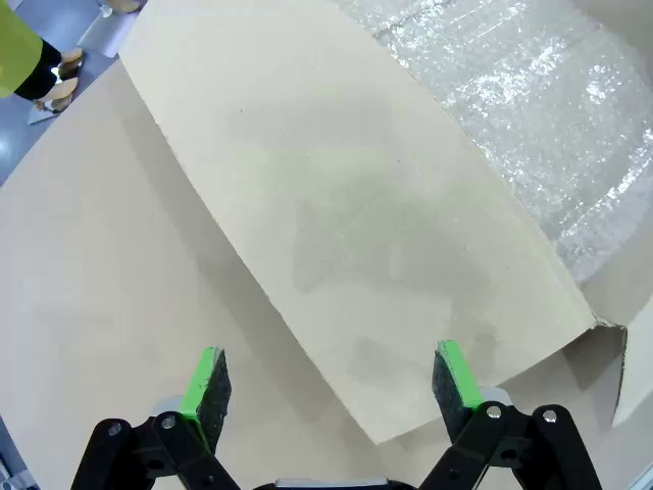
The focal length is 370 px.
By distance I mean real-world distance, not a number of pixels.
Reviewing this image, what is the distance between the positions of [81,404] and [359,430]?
0.239 metres

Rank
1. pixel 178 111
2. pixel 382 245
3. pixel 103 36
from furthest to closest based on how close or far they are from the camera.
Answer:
pixel 103 36 > pixel 178 111 > pixel 382 245

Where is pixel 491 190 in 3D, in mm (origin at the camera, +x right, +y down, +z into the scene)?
(66, -24, 137)

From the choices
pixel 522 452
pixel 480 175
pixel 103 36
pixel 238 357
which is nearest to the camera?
pixel 522 452

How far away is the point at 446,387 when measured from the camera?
0.117 m

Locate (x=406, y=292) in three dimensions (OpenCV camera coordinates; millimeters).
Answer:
(36, 19, 162)

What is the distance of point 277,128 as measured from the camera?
0.584 ft

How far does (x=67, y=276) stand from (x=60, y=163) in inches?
4.24

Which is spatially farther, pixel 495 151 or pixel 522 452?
pixel 495 151

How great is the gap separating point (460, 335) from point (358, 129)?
102 mm

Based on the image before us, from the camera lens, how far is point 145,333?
0.252 meters

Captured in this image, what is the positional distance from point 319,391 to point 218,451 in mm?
93

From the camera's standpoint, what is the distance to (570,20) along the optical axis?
226 mm

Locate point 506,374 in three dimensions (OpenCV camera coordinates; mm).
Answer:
(80, 55, 145)

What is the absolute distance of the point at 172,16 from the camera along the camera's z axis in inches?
7.96

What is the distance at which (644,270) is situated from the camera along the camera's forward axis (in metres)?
0.133

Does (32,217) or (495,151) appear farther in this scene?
(32,217)

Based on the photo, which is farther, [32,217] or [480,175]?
[32,217]

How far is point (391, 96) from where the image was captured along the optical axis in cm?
14.9

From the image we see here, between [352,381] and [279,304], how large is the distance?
0.183 ft

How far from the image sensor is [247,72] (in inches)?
7.10

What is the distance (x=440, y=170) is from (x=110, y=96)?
11.74 inches

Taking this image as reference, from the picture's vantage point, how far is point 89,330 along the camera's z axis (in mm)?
259
